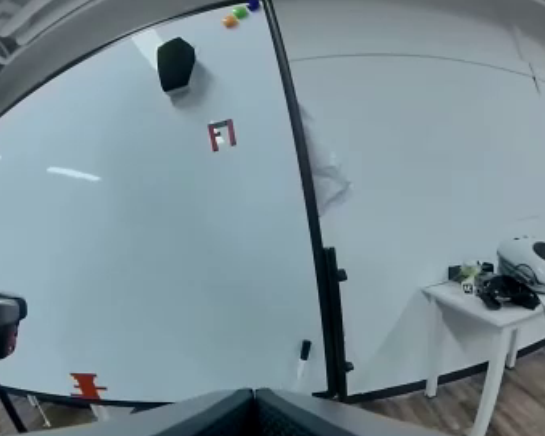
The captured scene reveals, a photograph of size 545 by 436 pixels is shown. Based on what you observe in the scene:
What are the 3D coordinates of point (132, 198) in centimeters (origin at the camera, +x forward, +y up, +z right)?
(46.4, 5.0, -28.7)

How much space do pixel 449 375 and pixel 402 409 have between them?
18.36 inches

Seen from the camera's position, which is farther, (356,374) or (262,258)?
(356,374)

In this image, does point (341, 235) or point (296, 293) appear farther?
point (341, 235)

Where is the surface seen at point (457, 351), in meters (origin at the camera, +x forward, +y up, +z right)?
(1.317, -0.850, 1.326)

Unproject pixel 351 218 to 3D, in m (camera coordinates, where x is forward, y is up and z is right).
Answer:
(1.372, 0.008, 0.446)

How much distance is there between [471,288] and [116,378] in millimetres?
1511

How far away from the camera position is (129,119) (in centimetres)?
47.3

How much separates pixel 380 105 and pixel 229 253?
1420mm

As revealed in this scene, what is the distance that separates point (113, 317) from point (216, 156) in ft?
1.386

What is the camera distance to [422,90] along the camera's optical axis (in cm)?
142.1

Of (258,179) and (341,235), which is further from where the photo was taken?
(341,235)

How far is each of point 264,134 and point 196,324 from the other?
40.2 cm

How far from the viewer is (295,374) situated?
442mm

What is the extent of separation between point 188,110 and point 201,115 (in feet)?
0.099

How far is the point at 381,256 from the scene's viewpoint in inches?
53.45

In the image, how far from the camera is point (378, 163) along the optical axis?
1.391 metres

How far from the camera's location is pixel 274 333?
1.471ft

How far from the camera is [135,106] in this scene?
1.556 feet

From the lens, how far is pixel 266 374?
1.453ft

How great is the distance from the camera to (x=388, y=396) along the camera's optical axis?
50.86 inches
